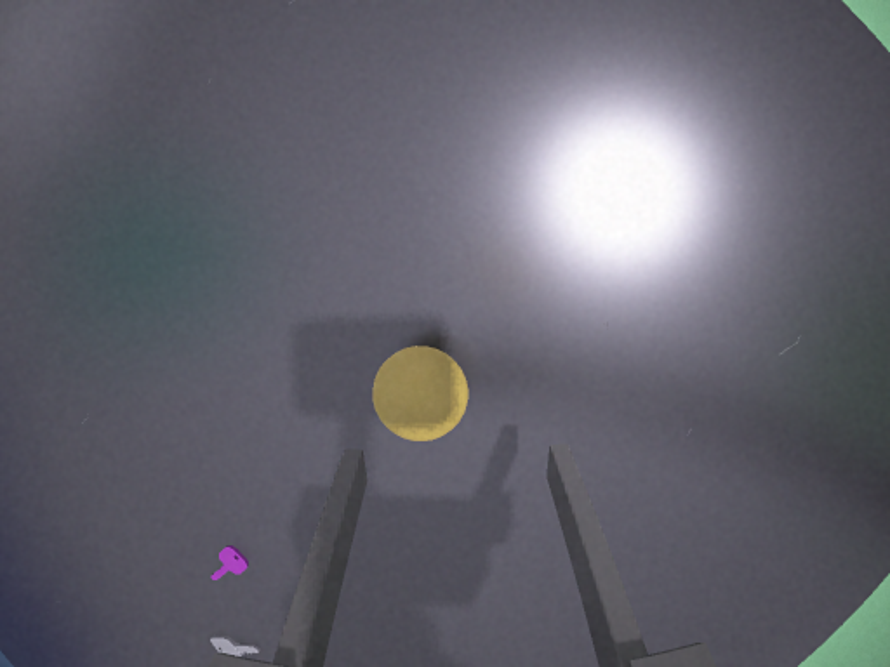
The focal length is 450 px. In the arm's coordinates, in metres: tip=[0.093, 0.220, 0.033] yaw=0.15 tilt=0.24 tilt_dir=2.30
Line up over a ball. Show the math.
Ball: at (419, 393)
Where the gripper would land: (472, 409)
Error right in the picture ≈ -0.015 m
Error up in the picture ≈ 0.019 m
Picture right, in the arm's axes = (cos(yaw), sin(yaw)) = (cos(0.15), sin(0.15)) = (0.989, 0.149)
Picture up, in the arm's axes = (-sin(yaw), cos(yaw)) = (-0.149, 0.989)
Move = error right * picture right + error up * picture up = -0.015 * (0.989, 0.149) + 0.019 * (-0.149, 0.989) = (-0.018, 0.017) m
New position = tip + move = (0.093, 0.220) + (-0.018, 0.017) = (0.075, 0.237) m
Length of the move = sqrt((-0.018)^2 + 0.017^2) = 0.025 m
Already lined up (within 0.02 m)? 0.025 >= 0.02, so no
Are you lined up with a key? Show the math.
Key: at (230, 561)
Where the gripper would land: (472, 409)
Error right in the picture ≈ -0.154 m
Error up in the picture ≈ -0.111 m
Picture right, in the arm's axes = (cos(yaw), sin(yaw)) = (cos(0.15), sin(0.15)) = (0.989, 0.149)
Picture up, in the arm's axes = (-sin(yaw), cos(yaw)) = (-0.149, 0.989)
Move = error right * picture right + error up * picture up = -0.154 * (0.989, 0.149) + (-0.111) * (-0.149, 0.989) = (-0.136, -0.133) m
New position = tip + move = (0.093, 0.220) + (-0.136, -0.133) = (-0.043, 0.087) m
Length of the move = sqrt((-0.136)^2 + (-0.133)^2) = 0.190 m
Lined up (within 0.02 m)? 0.190 >= 0.02, so no
